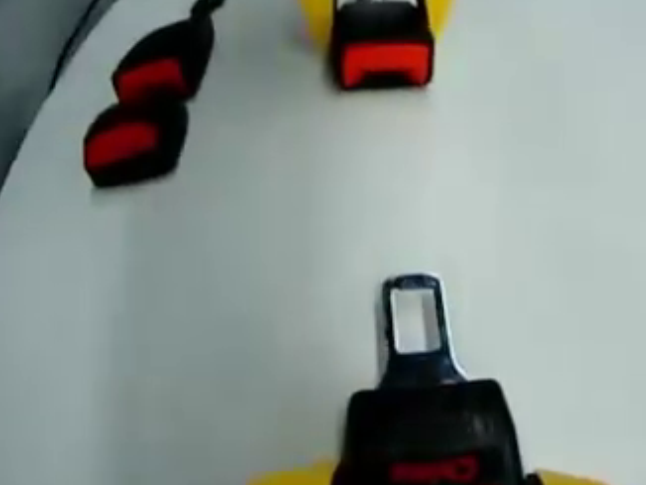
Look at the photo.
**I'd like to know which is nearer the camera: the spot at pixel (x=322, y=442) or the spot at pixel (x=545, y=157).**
spot at pixel (x=322, y=442)

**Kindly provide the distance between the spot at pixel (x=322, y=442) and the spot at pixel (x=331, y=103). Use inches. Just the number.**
6.3

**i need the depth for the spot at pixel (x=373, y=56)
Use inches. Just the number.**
7.5

